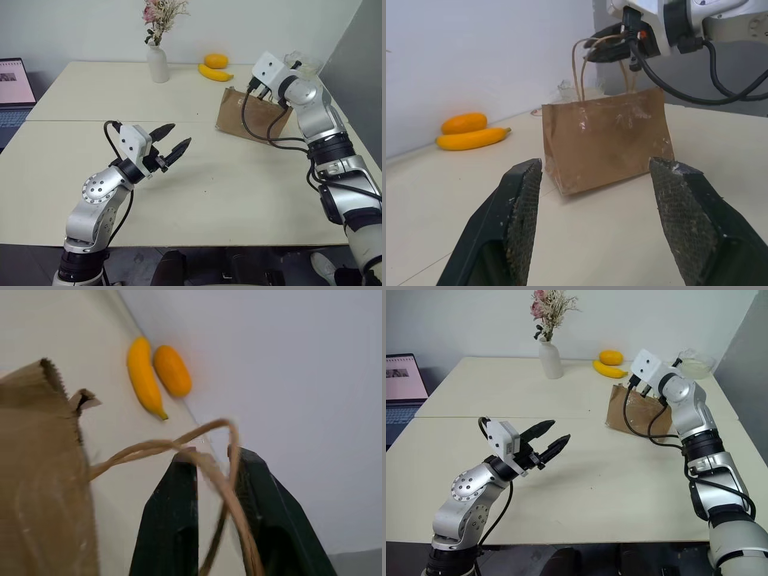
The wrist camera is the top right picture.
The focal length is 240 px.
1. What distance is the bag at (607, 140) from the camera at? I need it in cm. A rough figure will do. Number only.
34
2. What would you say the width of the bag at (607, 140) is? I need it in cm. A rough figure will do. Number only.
12
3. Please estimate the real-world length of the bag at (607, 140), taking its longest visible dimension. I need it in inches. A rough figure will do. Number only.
8
